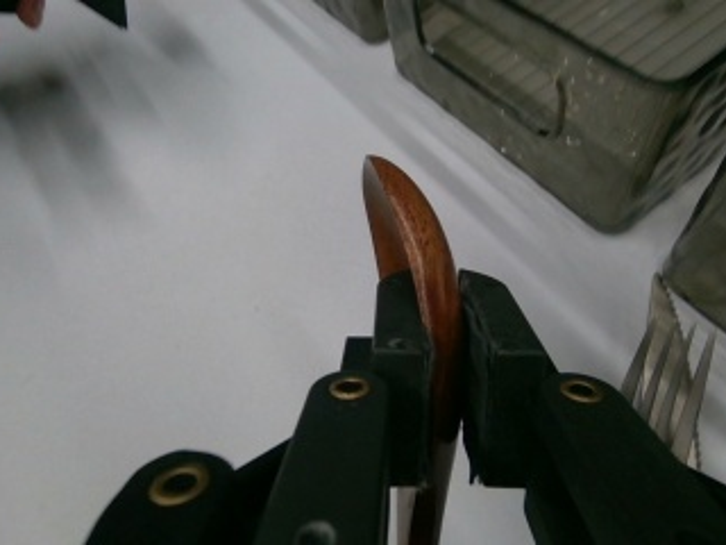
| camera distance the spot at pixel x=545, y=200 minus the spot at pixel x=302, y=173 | -3.9cm |
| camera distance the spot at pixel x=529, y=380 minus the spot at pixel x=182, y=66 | -23.5cm |
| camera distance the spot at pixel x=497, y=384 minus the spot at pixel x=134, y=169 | -19.9cm |
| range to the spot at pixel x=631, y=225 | 18.8cm |
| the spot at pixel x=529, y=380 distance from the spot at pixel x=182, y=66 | 30.6cm |
